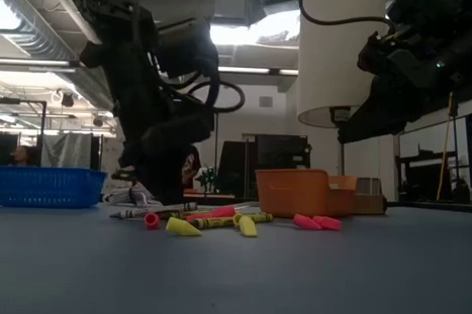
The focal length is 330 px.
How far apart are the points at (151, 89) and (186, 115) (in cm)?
5.0
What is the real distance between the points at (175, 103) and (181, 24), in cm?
9.3
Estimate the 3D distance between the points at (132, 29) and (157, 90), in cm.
8.6
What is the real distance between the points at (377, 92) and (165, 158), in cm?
26.6
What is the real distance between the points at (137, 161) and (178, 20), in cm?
17.2
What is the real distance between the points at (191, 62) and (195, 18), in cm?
5.7
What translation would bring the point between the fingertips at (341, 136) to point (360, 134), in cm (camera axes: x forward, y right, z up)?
0.7, 2.9, 0.3
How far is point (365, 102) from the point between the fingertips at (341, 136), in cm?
5.5
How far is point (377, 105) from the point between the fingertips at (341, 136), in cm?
5.9
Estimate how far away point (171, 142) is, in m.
0.302
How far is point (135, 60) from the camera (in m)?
0.365
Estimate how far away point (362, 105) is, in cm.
40.8
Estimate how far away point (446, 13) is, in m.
0.390
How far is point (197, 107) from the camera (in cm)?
39.5
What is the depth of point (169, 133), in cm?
30.2
